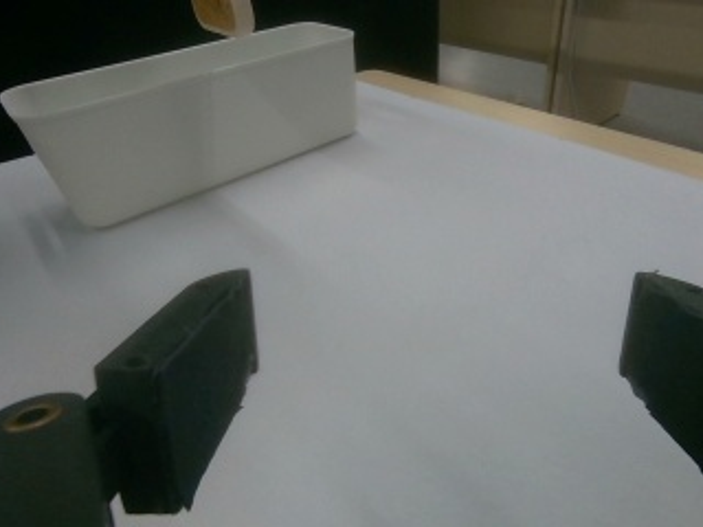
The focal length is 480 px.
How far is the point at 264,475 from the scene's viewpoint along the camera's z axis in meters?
0.21

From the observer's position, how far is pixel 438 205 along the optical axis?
364mm

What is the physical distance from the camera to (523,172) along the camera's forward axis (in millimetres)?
390

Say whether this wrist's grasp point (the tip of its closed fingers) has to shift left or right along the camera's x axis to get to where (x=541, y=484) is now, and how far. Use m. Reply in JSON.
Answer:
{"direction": "right", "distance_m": 0.058}

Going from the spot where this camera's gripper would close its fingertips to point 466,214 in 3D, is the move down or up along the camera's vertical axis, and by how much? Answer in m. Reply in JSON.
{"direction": "up", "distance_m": 0.043}

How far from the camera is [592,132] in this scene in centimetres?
48.0

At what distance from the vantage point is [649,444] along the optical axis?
192 mm

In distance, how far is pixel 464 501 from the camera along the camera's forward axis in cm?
18.7

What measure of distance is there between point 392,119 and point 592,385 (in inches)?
14.31

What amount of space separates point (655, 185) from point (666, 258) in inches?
3.77

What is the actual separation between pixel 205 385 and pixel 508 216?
0.30m

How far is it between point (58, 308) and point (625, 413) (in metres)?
0.33

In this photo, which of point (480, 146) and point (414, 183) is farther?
point (480, 146)

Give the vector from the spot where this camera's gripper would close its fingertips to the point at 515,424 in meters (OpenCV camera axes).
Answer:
(0.055, 0.066, 0.098)

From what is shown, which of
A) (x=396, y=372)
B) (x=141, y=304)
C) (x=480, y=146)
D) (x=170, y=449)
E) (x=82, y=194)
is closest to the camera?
(x=170, y=449)

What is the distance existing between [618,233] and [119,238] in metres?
0.36

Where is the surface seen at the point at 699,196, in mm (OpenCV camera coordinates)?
(260, -50, 332)

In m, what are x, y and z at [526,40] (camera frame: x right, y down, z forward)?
(0.645, -0.823, 1.700)

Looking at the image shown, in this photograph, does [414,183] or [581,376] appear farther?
[414,183]

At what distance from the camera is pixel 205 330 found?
3.09 inches

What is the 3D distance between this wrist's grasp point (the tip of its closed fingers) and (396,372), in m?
0.14

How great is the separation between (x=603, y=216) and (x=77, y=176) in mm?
379

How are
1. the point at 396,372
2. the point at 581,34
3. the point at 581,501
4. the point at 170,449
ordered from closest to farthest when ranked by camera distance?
the point at 170,449 → the point at 581,501 → the point at 396,372 → the point at 581,34

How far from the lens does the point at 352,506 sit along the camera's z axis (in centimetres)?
19.2

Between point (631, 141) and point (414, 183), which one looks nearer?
point (414, 183)

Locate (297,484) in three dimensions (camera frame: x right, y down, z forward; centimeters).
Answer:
(-2.2, 9.3, 20.4)

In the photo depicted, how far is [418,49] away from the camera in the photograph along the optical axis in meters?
1.43
